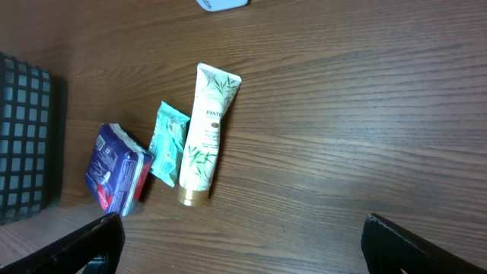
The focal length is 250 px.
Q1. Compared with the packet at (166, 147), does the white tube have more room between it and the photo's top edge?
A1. no

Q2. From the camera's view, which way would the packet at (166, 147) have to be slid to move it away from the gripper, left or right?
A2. left

